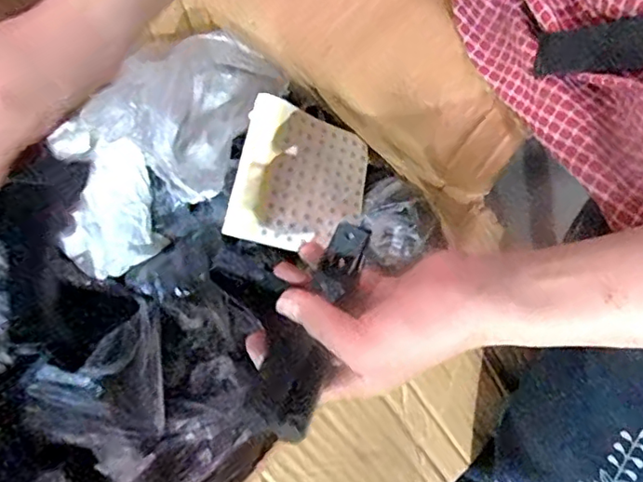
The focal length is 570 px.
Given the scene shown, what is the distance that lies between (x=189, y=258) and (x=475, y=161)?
0.292m

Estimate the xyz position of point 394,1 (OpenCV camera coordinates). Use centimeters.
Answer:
(6.3, -20.7, 47.8)

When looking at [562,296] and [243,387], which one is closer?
[562,296]

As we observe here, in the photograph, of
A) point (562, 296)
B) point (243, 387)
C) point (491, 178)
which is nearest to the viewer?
point (562, 296)

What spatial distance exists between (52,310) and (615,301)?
0.472 metres

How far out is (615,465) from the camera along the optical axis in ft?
1.018

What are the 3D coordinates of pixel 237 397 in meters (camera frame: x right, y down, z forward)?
(-0.072, 0.139, 0.537)

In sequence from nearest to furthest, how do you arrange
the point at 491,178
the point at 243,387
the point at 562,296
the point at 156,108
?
the point at 562,296 < the point at 491,178 < the point at 156,108 < the point at 243,387

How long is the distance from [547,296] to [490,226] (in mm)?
142

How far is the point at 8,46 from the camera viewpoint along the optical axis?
30.6 centimetres

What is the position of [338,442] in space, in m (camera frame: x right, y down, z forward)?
(0.013, 0.135, 0.396)

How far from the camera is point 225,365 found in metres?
0.552

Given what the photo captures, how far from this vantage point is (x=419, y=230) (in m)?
0.515

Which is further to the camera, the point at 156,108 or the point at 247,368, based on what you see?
the point at 247,368

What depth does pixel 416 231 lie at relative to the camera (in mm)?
515

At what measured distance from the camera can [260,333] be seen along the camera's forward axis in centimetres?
36.9

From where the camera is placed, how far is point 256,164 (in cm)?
49.6

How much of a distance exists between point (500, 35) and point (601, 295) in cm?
24.0

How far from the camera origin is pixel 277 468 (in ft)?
1.248

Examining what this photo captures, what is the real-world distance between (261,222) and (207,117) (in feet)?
0.492

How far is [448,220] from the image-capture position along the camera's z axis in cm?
48.0

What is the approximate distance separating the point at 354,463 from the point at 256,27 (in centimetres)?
36.9

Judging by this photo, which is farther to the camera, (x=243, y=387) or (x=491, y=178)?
(x=243, y=387)
